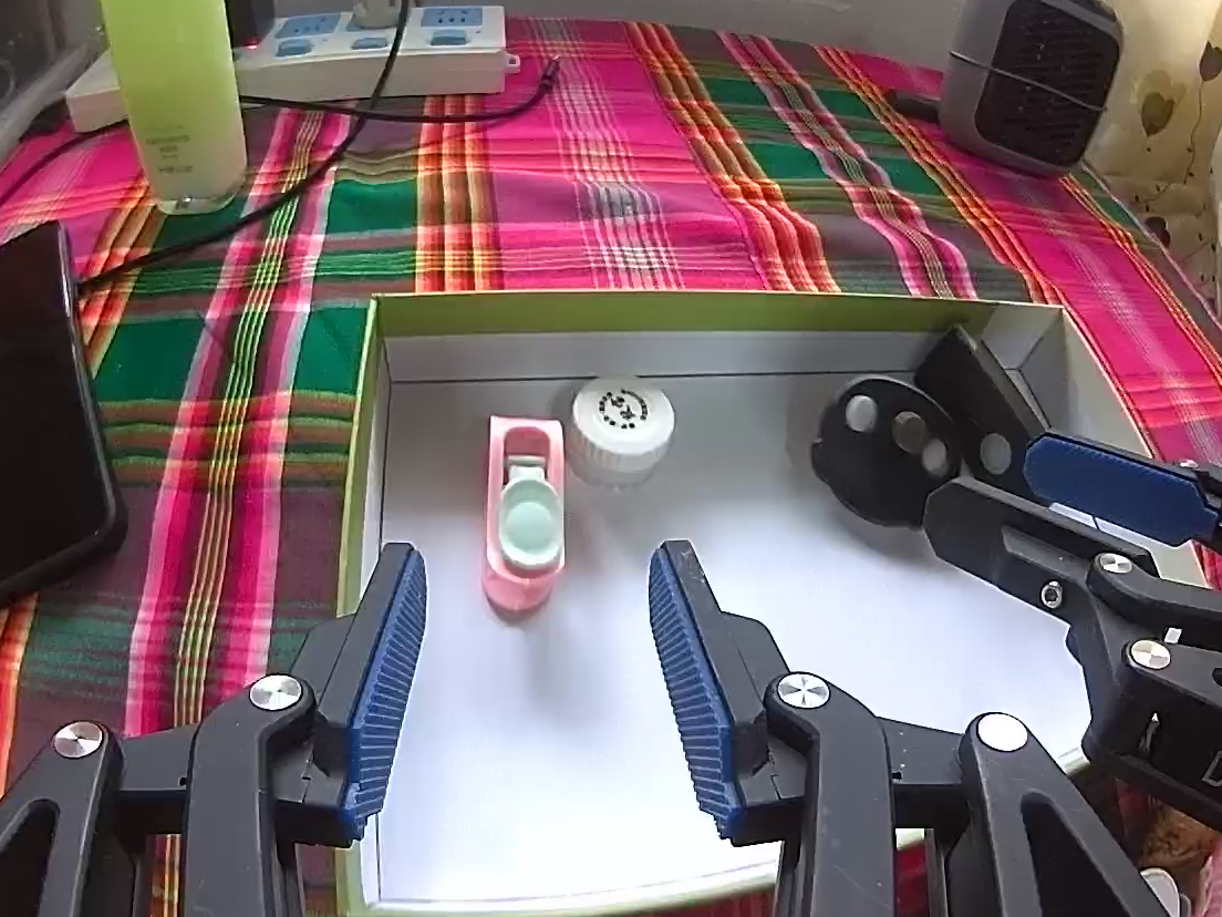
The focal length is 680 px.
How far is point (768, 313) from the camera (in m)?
0.189
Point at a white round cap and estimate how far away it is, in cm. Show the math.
Position in the image: (624, 421)
Edge pixels: (615, 483), (626, 377)
Apparent size = sqrt((626 - 615)^2 + (483 - 377)^2) = 107 px
Physical size: about 2.8 cm
Distance from the camera = focal length * physical size / apparent size = 680 * 2.8 / 107 = 17.8 cm
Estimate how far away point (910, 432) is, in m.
0.171
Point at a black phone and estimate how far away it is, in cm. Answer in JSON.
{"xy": [16, 482], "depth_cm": 15.9}
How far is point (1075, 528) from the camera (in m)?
0.096
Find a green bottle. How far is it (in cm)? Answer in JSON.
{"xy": [163, 7], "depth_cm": 19.1}
